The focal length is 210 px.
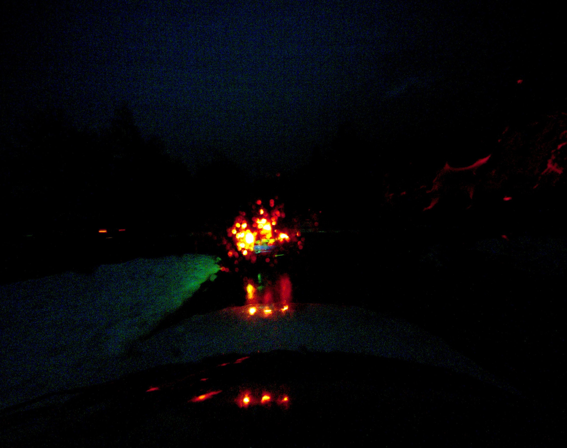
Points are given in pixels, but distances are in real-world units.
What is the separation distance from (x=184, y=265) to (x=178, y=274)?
1329 millimetres

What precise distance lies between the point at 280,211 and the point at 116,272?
201 inches

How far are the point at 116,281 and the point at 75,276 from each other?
4.47 ft

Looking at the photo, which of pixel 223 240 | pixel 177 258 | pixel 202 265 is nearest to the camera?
pixel 202 265

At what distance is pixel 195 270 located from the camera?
20.0 feet

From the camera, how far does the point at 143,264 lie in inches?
269

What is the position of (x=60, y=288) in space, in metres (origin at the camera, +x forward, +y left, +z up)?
(4.42, 4.72, -1.35)

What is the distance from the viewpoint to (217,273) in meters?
6.35

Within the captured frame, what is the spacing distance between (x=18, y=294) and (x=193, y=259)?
4.22 meters

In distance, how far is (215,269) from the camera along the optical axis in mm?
6507

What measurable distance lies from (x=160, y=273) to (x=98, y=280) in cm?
125

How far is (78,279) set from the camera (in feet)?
16.8

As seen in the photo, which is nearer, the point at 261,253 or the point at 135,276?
the point at 135,276

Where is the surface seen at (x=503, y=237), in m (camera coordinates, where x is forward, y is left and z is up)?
(13.87, -14.12, -0.97)

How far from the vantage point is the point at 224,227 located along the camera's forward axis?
150 ft

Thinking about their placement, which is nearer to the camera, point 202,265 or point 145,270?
point 145,270

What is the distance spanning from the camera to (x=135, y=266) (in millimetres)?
6431

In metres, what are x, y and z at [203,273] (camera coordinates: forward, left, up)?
(5.79, 2.28, -1.38)

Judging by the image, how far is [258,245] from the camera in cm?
786

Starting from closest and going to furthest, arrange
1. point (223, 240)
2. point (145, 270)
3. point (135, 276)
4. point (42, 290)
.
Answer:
point (42, 290) → point (135, 276) → point (145, 270) → point (223, 240)

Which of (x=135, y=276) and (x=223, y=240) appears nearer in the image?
(x=135, y=276)

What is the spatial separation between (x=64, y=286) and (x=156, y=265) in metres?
2.35

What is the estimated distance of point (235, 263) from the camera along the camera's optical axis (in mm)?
7686
